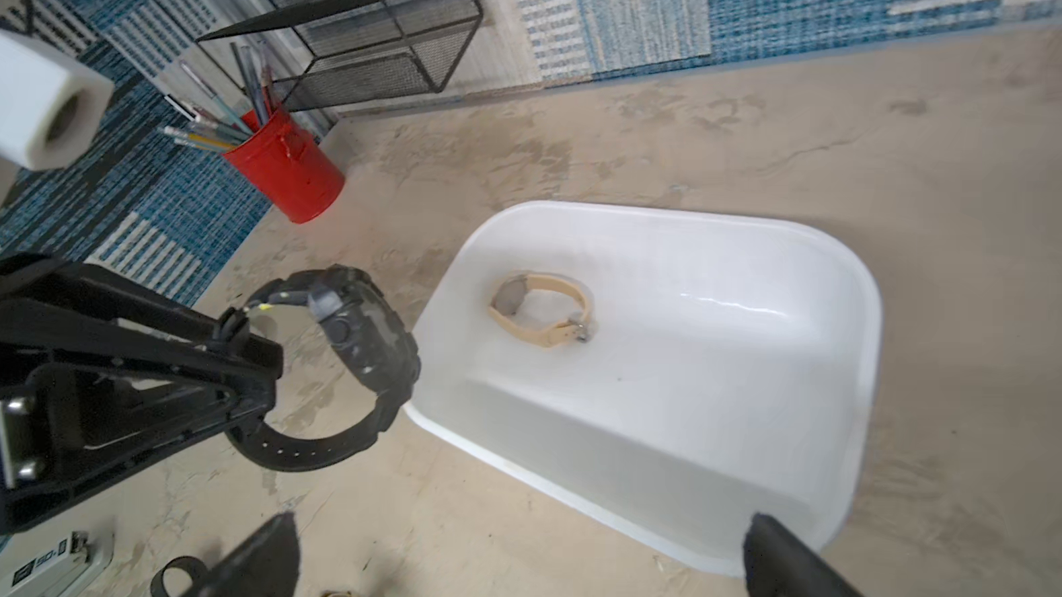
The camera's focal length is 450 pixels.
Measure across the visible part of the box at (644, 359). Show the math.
Real size: about 16.7 cm
Edge pixels: (613, 528), (672, 211)
Size in pixels = sqrt((672 - 613)^2 + (528 - 211)^2) = 322 px
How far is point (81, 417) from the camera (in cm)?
14.9
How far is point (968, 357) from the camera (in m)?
0.232
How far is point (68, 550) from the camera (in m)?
0.385
